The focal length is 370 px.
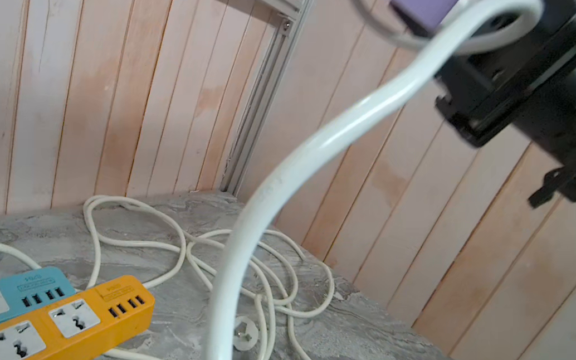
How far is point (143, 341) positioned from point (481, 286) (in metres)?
0.540

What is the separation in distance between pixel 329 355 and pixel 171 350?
20.8 cm

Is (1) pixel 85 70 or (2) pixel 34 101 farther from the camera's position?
(1) pixel 85 70

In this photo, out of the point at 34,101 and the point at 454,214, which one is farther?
the point at 454,214

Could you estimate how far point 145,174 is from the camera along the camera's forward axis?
64.0 cm

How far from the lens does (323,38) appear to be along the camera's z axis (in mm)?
753

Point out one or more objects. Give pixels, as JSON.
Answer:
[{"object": "white cord", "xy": [238, 250]}]

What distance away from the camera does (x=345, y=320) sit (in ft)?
1.864

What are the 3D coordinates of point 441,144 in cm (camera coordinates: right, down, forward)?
(24.3, -5.3, 67.8)

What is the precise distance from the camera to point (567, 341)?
0.620 meters

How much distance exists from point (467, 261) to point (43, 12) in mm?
703

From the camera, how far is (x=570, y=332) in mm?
619

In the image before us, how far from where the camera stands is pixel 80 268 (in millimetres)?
402

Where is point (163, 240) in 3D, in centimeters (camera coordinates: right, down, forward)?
(-18.6, 8.4, 52.7)

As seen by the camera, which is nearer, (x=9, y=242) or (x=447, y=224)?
(x=9, y=242)

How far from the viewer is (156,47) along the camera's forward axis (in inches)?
21.83

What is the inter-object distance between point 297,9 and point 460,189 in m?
0.414

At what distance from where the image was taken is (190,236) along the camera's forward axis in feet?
1.739
